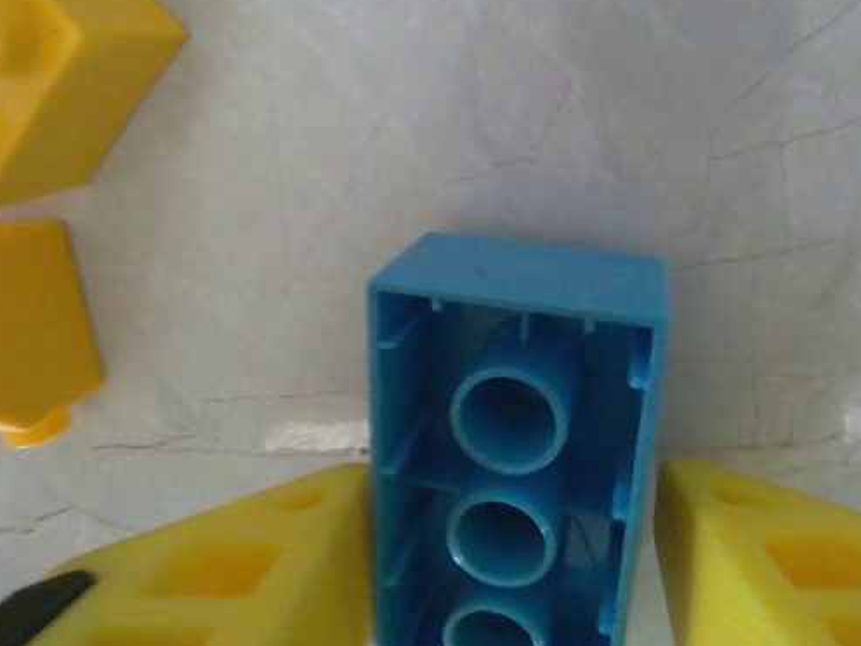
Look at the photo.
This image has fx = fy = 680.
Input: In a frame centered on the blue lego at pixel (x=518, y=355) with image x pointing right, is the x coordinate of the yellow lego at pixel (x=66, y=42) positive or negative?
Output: negative
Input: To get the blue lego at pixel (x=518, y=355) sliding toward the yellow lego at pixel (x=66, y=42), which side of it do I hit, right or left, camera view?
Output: right
